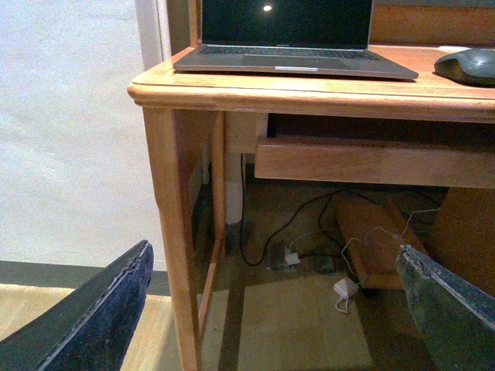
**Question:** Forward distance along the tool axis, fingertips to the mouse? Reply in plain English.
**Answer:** Roughly 30.9 cm.

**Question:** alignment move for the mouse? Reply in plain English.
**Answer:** Needs 25.8 cm to the right and 1.5 cm up to point at the mouse.

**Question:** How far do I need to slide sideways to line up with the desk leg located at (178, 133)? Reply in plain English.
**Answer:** 9.0 cm to the left, approximately.

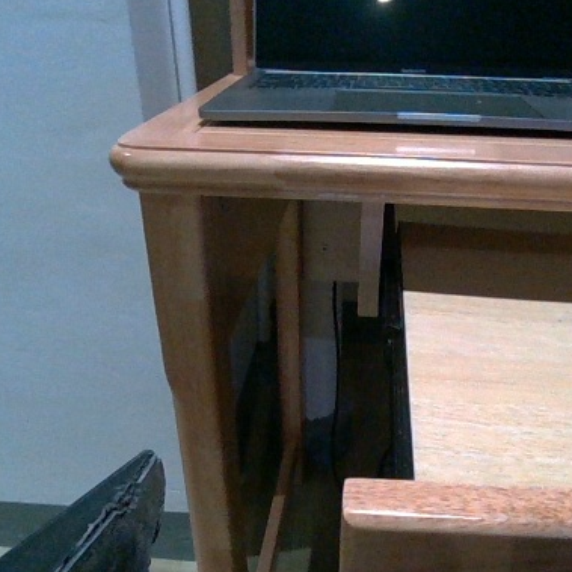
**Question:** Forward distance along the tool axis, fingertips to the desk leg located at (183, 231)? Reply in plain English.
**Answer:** Roughly 26.5 cm.

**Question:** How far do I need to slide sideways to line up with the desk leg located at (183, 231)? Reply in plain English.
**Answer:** 10.5 cm to the left, approximately.

